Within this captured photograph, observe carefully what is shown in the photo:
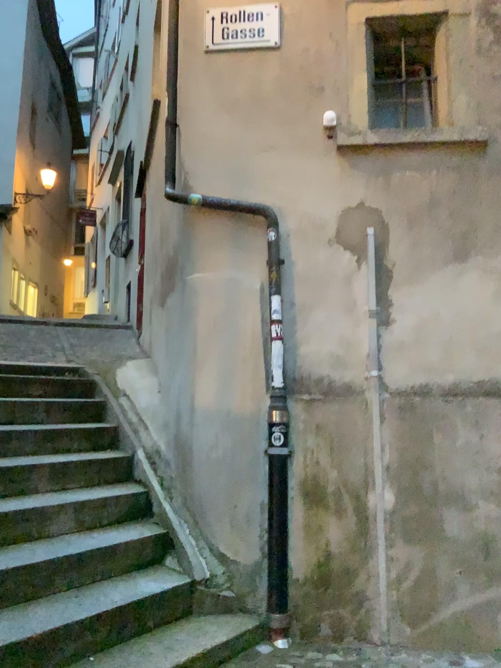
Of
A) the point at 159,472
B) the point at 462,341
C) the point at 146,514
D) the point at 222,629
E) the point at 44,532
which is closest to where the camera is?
the point at 222,629

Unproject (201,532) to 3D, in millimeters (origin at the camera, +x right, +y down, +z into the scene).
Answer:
(-285, 1206, 3258)

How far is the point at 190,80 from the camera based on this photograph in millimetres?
3688

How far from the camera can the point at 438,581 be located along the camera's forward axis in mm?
2889

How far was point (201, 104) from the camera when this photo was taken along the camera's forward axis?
3.64 m

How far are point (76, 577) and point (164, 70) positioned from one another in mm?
3193

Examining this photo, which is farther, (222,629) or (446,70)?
(446,70)

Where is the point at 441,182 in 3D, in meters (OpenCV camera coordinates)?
(1.17, -0.88, 3.39)

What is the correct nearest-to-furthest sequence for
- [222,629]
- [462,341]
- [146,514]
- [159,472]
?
[222,629]
[462,341]
[146,514]
[159,472]

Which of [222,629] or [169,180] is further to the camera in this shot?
[169,180]

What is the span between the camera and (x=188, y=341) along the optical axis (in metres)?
3.46

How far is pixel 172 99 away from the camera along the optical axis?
3736 mm

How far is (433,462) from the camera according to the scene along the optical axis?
119 inches

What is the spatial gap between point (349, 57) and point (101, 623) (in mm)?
3485

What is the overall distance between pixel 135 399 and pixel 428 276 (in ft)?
7.80

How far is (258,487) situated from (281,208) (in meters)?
1.69

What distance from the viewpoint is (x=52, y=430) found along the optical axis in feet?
12.9

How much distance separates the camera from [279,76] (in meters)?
3.57

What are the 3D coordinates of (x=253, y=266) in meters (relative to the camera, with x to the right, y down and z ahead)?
(0.02, -0.37, 3.42)

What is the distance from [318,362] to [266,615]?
139 cm

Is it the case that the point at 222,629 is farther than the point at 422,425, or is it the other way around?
the point at 422,425

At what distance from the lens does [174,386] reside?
139 inches

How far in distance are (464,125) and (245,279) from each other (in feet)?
5.46
